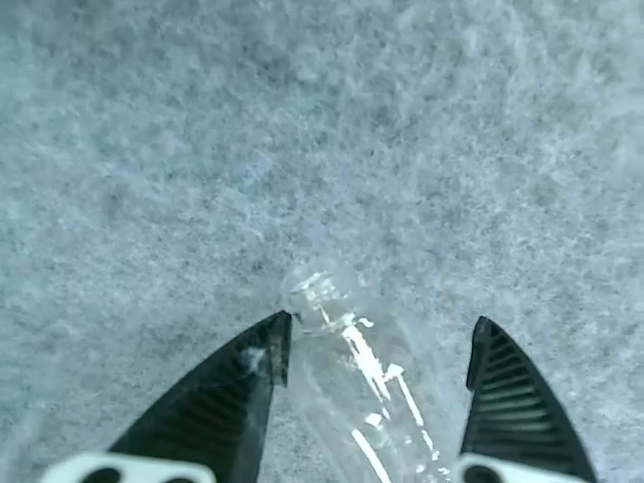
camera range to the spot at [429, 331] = 5.6 inches.
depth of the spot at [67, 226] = 5.0 inches.
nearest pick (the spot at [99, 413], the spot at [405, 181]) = The spot at [405, 181].
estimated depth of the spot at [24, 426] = 6.0 inches.
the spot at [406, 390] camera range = 5.9 inches.
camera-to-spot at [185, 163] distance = 4.7 inches.
